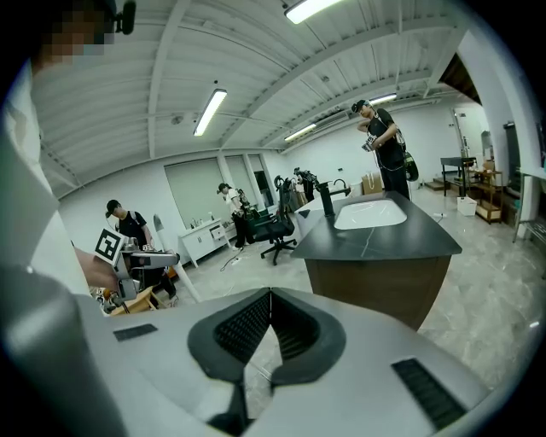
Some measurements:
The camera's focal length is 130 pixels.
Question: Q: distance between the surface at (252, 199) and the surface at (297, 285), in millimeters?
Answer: 3604 mm

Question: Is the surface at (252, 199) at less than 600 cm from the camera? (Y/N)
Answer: Y

